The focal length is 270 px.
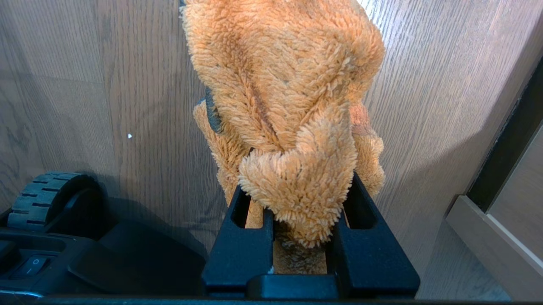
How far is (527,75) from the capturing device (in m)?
0.41

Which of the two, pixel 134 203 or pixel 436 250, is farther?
pixel 436 250

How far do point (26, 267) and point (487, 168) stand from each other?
0.66 metres

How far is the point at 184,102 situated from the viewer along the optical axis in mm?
427

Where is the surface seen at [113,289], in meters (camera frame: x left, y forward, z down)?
(0.180, 0.308, 0.158)

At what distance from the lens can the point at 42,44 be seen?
0.40 meters

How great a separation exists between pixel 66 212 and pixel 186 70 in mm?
275

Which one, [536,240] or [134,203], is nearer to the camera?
[536,240]

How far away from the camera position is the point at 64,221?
39.3cm

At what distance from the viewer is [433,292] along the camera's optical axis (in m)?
0.63

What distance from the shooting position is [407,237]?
54.5 centimetres

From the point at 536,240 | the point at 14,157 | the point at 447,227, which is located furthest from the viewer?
the point at 447,227

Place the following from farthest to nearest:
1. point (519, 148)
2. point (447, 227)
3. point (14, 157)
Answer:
point (447, 227)
point (14, 157)
point (519, 148)

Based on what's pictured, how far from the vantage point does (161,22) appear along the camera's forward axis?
1.250ft

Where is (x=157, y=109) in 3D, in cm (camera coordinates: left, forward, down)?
(18.1, 43.3, -6.7)

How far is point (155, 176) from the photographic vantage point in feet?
1.58

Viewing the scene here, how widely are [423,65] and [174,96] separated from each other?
38.2 centimetres

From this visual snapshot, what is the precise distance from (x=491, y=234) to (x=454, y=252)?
0.654 ft

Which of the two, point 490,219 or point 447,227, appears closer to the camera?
point 490,219

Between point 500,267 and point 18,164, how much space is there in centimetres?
79.6

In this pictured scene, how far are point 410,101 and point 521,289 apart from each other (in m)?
0.29

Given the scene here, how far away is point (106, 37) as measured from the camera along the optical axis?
389mm

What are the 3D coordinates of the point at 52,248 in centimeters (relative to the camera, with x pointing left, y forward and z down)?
(26.2, 32.3, 11.6)
